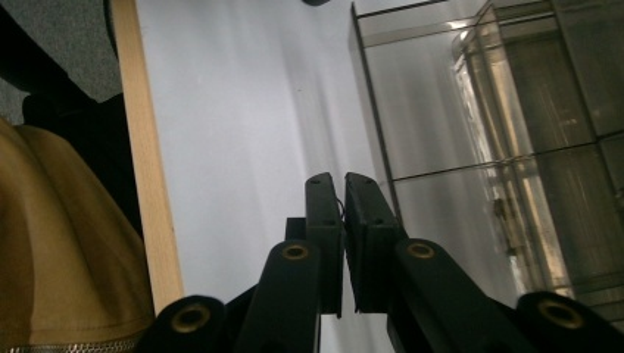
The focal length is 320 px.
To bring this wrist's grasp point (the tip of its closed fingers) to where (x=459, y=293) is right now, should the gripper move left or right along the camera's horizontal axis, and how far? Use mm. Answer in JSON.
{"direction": "right", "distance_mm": 18}

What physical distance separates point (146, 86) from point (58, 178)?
10.9 centimetres

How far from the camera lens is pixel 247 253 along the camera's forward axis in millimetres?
181

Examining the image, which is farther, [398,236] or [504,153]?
[504,153]

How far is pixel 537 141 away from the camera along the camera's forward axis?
17.7 centimetres

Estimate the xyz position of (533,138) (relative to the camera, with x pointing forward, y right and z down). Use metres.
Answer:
(0.176, 0.124, -0.021)

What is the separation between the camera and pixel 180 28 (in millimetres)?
196

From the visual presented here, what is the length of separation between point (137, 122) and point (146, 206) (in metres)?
0.055

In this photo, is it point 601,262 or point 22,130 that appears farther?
point 22,130

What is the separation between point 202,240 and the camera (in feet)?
0.593

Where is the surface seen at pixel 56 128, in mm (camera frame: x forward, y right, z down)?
(284, -228, -44)

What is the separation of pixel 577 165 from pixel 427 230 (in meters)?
0.089

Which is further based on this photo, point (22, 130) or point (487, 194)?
point (22, 130)

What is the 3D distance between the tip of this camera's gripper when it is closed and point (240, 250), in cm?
9.0

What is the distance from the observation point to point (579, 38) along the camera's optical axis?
0.180 m

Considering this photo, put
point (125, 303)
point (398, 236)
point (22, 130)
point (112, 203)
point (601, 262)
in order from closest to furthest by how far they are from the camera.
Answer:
point (398, 236)
point (601, 262)
point (125, 303)
point (112, 203)
point (22, 130)

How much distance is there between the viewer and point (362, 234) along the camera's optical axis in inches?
3.05

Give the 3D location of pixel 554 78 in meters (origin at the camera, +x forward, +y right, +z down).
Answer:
(0.179, 0.137, -0.056)

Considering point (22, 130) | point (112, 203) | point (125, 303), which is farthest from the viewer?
point (22, 130)

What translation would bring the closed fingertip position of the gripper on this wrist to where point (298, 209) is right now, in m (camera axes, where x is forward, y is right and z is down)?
(0.072, -0.016, 0.010)

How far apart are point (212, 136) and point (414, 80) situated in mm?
126

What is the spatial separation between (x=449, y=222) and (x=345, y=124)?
0.084 meters

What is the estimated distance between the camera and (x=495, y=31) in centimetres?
18.2

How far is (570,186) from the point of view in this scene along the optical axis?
0.175m

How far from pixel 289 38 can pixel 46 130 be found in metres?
0.245

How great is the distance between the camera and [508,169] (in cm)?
18.2

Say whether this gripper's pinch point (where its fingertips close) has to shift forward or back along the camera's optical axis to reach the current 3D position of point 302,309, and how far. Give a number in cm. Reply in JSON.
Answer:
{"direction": "back", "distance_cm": 5.7}
